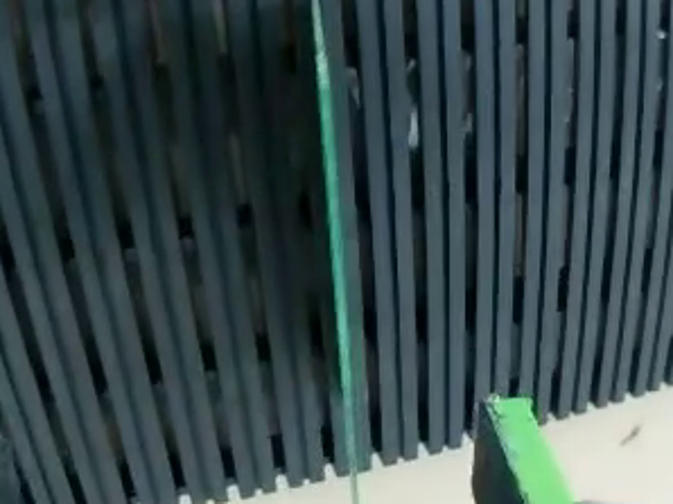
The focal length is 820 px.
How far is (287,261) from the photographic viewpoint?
0.223 metres

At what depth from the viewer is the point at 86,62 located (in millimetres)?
187

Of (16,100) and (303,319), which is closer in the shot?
(16,100)

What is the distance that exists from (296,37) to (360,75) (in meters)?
0.020

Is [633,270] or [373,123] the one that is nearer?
[373,123]

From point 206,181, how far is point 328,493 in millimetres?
136

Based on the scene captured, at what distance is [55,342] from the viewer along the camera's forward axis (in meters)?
0.214

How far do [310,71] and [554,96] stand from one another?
70mm

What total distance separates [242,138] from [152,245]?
37mm

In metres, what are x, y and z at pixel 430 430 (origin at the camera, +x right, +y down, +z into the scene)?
(0.031, 0.059, 0.263)

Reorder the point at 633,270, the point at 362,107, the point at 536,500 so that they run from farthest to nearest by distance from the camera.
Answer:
1. the point at 633,270
2. the point at 362,107
3. the point at 536,500

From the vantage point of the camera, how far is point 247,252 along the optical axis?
221mm

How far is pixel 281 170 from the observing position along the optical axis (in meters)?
0.211

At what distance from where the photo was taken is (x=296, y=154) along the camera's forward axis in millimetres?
211

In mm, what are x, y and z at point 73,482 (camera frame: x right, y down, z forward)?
(-82, 73, 242)

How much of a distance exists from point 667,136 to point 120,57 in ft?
0.528

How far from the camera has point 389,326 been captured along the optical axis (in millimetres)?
240

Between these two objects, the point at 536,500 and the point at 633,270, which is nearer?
the point at 536,500

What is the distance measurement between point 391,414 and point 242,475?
2.01 inches

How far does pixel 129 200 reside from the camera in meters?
0.203

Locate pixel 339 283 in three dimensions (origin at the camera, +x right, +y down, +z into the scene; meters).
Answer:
(0.001, 0.009, 0.222)

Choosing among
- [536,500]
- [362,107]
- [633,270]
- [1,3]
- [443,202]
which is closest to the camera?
[536,500]

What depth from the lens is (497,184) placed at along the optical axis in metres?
0.230
